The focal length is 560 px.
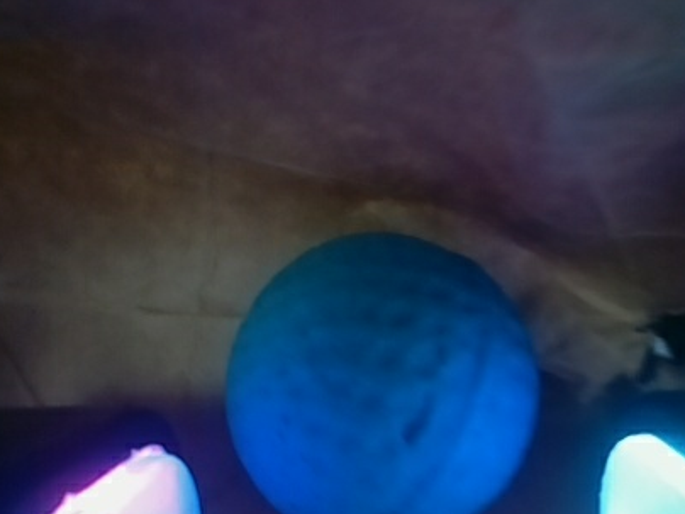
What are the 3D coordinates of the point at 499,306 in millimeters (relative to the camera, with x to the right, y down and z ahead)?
(20, 6, 71)

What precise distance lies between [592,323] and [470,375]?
0.093 ft

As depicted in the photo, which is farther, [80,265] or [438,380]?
[80,265]

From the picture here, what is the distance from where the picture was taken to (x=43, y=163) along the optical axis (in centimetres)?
9.2

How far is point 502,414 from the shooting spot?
0.218 ft

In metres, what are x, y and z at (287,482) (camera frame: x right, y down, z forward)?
(-0.007, 0.027, 0.068)

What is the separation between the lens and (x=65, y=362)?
93mm

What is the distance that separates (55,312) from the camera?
96mm

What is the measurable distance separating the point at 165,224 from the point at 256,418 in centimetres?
4.2

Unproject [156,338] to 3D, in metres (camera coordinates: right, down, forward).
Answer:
(-0.031, 0.014, 0.096)

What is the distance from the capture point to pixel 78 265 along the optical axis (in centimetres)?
9.6

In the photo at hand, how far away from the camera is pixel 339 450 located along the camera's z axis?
0.211 feet

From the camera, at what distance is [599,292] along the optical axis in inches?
3.17

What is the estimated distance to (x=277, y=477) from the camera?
0.224ft

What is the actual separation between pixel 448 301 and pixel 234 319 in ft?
0.144

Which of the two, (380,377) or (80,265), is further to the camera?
(80,265)

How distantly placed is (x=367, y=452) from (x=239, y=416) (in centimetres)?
1.8

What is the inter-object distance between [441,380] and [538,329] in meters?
0.028

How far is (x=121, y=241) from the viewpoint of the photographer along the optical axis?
3.79 inches
